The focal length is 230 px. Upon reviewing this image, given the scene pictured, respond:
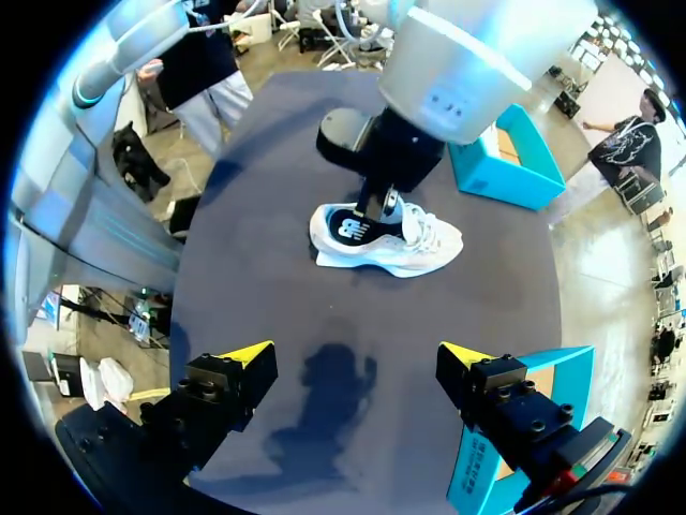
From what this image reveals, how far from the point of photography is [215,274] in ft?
1.320

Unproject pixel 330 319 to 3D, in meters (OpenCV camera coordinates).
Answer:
(-0.049, 0.100, 0.397)

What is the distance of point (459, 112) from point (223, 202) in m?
0.514

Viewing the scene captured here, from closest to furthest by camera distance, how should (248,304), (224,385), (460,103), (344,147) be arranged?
(224,385), (460,103), (344,147), (248,304)

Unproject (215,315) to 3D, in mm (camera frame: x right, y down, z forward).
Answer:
(-283, 104, 378)

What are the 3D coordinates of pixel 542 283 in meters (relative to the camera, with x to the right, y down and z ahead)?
(0.490, 0.053, 0.449)

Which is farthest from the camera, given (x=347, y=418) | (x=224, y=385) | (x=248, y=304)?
(x=248, y=304)

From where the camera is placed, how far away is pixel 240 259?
41.6cm

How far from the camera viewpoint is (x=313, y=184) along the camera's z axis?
476 mm

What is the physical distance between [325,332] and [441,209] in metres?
0.361

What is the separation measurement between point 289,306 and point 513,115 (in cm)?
92.4

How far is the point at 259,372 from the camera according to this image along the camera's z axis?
9.0cm

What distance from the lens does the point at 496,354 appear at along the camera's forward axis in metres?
0.393

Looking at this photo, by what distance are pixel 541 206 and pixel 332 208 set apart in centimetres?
60.4

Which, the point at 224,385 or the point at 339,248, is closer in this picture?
the point at 224,385

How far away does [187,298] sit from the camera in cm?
38.0

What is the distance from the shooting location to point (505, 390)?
2.40 inches

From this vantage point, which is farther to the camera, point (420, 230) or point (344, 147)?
point (420, 230)

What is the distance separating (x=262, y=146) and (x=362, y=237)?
40.8 centimetres

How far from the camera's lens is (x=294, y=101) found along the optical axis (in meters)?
0.574

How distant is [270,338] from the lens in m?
0.378

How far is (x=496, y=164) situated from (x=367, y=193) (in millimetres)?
357
